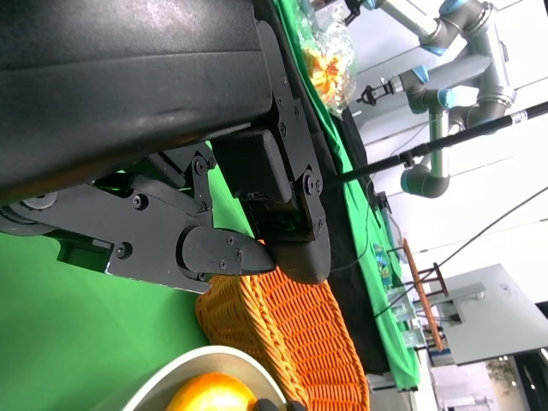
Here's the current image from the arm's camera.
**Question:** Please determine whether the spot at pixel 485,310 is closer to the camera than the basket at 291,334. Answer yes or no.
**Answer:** no

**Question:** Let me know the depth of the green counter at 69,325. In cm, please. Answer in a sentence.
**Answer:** Seen from the camera, the green counter at 69,325 lies at a depth of 21.5cm.

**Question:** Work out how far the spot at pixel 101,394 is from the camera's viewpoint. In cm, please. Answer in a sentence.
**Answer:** The range from the camera to the spot at pixel 101,394 is 22.1cm.

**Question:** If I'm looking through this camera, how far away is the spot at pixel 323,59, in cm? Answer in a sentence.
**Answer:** The estimated depth of the spot at pixel 323,59 from the camera is 85.3cm.

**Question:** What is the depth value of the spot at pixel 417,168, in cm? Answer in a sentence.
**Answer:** Looking through the camera, the spot at pixel 417,168 is about 154.6cm away.

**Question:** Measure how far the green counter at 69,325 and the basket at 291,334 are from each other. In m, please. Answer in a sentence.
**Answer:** The direct distance between the green counter at 69,325 and the basket at 291,334 works out to 0.304m.

